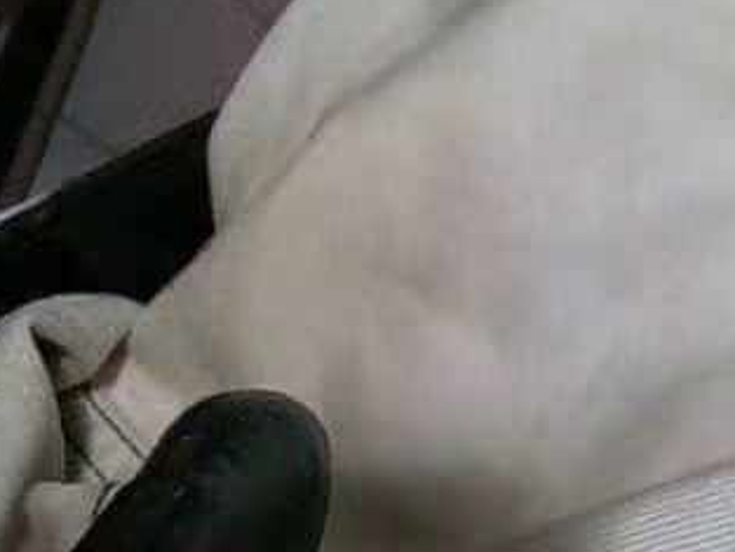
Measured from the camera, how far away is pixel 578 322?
0.350 feet

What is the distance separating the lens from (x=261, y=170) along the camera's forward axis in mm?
161

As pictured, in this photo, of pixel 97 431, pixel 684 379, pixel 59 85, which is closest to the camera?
pixel 684 379

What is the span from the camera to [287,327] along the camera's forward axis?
12.7 cm

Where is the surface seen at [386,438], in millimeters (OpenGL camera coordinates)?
(2, -19, -114)

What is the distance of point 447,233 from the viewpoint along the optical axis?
0.116 m

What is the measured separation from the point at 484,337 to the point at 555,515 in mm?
22

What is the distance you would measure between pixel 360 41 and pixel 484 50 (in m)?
0.045

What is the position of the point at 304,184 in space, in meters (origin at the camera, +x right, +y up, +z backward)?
(-0.008, 0.012, -0.132)

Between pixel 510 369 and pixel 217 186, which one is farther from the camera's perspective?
pixel 217 186

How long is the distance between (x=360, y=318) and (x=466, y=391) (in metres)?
0.018

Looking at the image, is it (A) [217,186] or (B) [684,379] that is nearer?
(B) [684,379]

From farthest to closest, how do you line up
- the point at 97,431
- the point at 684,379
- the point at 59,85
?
the point at 59,85, the point at 97,431, the point at 684,379

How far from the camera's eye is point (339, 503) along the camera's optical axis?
11.6 cm

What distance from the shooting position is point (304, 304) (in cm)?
12.6

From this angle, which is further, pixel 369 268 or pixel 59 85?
pixel 59 85

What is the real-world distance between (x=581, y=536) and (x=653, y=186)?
42mm

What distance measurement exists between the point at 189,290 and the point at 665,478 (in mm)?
74

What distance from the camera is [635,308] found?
10.5 centimetres

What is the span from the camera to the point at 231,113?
0.179 meters

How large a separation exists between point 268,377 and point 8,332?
39mm

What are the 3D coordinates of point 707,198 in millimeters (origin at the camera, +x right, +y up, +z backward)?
(40, 9, -108)

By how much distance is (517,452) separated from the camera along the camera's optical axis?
10.6cm
